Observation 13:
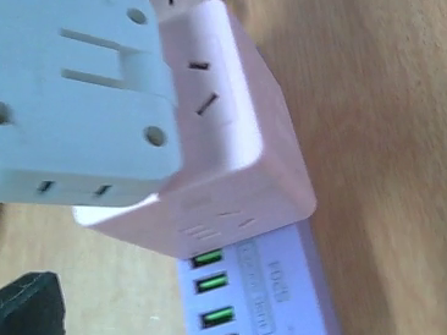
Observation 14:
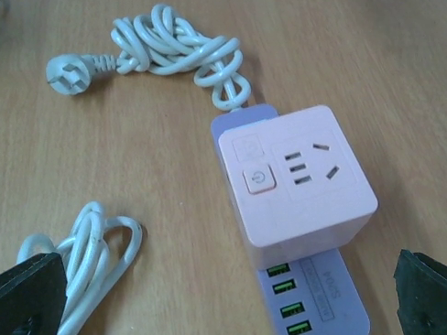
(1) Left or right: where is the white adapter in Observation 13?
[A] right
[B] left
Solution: [B]
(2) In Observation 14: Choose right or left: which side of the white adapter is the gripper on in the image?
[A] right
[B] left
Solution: [B]
